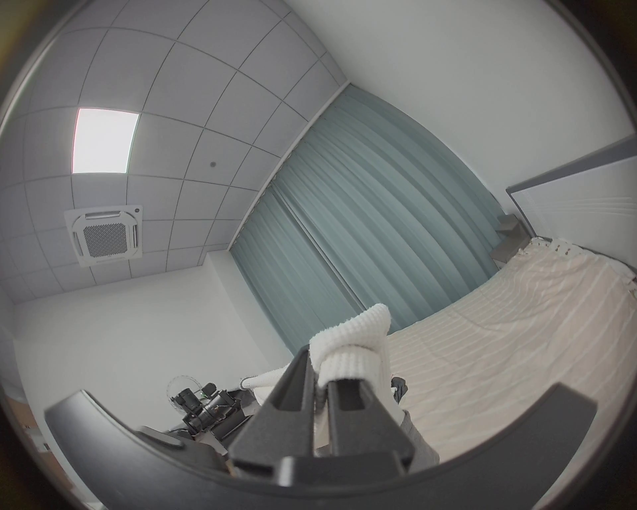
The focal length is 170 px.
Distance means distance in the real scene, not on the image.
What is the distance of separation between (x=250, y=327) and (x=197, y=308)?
980mm

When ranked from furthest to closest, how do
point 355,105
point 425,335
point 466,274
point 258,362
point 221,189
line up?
point 258,362 → point 221,189 → point 355,105 → point 466,274 → point 425,335

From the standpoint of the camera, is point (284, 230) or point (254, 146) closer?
point (254, 146)

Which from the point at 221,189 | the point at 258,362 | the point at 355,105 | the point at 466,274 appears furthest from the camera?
the point at 258,362

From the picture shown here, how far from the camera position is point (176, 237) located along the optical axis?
6.614 feet

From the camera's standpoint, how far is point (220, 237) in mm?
2719

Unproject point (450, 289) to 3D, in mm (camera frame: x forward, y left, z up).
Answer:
(1375, -1280, -319)

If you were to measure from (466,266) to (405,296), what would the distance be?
66.9cm

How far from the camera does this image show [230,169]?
178.9cm

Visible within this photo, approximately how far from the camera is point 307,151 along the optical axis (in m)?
1.99

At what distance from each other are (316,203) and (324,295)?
3.702ft

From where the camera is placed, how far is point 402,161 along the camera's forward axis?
4.781 ft

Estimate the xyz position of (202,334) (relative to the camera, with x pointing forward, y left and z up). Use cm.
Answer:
(222.6, 179.6, -122.9)

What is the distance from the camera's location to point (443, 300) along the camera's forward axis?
4.647 feet

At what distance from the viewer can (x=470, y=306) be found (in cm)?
93.2

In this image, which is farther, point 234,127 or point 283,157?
point 283,157

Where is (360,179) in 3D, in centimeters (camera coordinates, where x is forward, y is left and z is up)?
(170.6, -46.2, 81.0)

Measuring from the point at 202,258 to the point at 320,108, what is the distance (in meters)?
3.09

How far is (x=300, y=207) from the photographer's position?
2141mm

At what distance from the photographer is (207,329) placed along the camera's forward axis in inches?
91.45

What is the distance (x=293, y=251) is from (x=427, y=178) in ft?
5.87

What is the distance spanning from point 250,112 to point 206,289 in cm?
281.5
